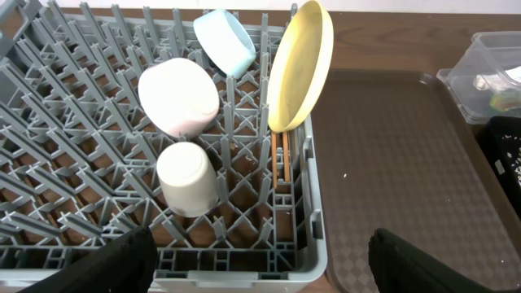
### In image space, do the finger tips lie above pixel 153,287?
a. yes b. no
a

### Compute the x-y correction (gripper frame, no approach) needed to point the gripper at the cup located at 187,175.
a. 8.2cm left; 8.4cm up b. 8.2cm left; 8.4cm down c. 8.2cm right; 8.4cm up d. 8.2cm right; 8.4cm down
b

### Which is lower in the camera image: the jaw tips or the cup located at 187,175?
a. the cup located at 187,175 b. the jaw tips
b

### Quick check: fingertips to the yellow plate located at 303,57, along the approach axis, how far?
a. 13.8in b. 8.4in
a

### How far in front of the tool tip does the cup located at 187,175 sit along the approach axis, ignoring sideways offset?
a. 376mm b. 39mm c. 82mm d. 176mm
d

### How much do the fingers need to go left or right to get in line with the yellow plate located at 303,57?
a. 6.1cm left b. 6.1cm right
b

